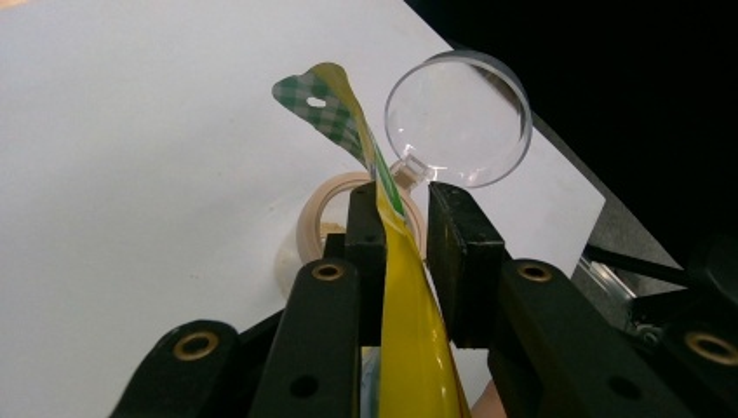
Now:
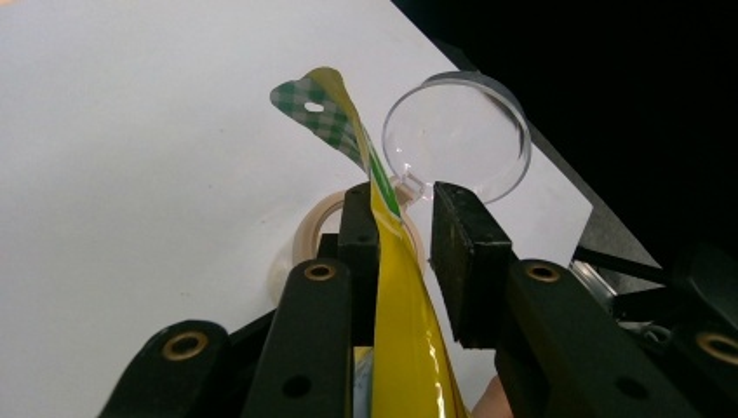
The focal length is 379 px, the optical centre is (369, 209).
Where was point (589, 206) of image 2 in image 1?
[601, 200]
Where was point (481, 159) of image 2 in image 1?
[483, 140]
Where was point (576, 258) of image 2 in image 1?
[593, 259]
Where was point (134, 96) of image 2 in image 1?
[147, 87]
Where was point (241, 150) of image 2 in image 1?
[249, 140]
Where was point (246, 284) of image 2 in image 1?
[252, 270]
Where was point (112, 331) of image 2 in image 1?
[122, 312]
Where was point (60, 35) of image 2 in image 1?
[77, 30]
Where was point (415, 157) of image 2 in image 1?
[417, 138]
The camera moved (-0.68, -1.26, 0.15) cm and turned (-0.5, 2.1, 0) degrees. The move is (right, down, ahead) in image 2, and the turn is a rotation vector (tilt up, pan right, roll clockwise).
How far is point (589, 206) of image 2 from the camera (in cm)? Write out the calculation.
In image 1: (601, 200)
Lens distortion: small
Without the rotation = (601, 200) rotated by (0.5, -2.1, 0) degrees = (582, 197)
Parallax in y = 197 - 206 = -9 px, too small to triangulate
Depth ≈ 46.7 cm
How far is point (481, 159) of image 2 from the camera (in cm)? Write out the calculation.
In image 1: (483, 140)
Lens distortion: small
Without the rotation = (483, 140) rotated by (0.5, -2.1, 0) degrees = (468, 137)
Parallax in y = 137 - 159 = -22 px
Pixels from centre = 137 - 209 = -72 px
Depth = (focal length · move down - pixels from centre · move ahead) / parallax = (379 · (-1.26) - (-72) · 0.15) / (-22) = (-477.54 - (-10.8)) / (-22) = -466.74 / (-22) = 21.2 cm
